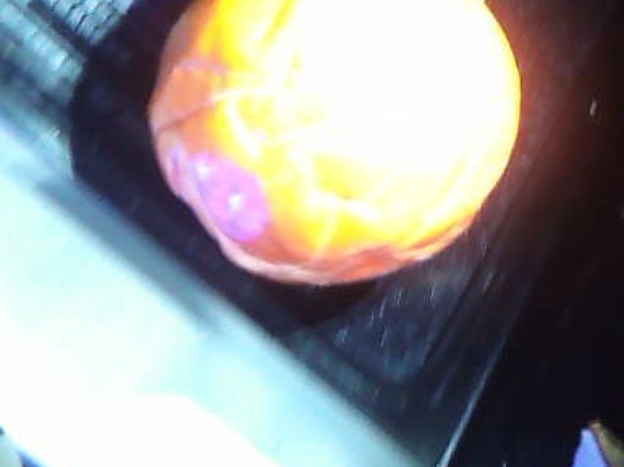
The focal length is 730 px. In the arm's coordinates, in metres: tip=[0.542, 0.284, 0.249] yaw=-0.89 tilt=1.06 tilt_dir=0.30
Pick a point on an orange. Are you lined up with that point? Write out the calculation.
Orange: at (333, 97)
Going straight down, the gripper lands at: (122, 438)
Error right in the picture: about 0.008 m
Error up in the picture: about 0.056 m
Picture right, in the arm's axes = (cos(yaw), sin(yaw)) = (cos(-0.89), sin(-0.89)) = (0.629, -0.777)
Picture up, in the arm's axes = (-sin(yaw), cos(yaw)) = (0.777, 0.629)
Move = error right * picture right + error up * picture up = 0.008 * (0.629, -0.777) + 0.056 * (0.777, 0.629) = (0.049, 0.029) m
Goal = tip + move = (0.542, 0.284) + (0.049, 0.029) = (0.591, 0.313) m
Length of the move = sqrt(0.049^2 + 0.029^2) = 0.057 m
Lined up (within 0.02 m)? 0.057 >= 0.02, so no
